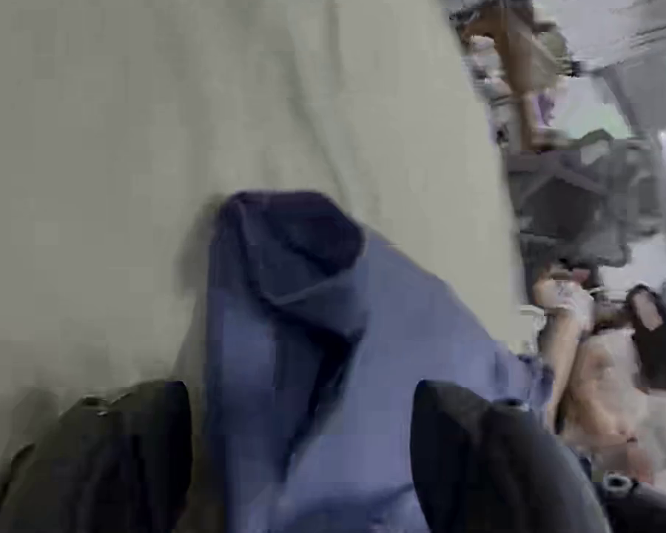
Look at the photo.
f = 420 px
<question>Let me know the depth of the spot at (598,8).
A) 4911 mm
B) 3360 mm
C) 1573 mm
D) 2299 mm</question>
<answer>A</answer>
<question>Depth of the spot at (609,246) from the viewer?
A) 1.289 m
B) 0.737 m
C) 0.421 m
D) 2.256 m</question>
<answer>A</answer>
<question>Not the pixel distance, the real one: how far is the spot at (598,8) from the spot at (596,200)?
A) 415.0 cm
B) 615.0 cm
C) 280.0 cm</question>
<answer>B</answer>
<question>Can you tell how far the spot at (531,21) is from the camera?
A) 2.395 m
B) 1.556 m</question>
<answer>B</answer>
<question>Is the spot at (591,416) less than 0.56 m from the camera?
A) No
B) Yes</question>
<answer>A</answer>
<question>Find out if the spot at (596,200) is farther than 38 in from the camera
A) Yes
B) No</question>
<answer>A</answer>
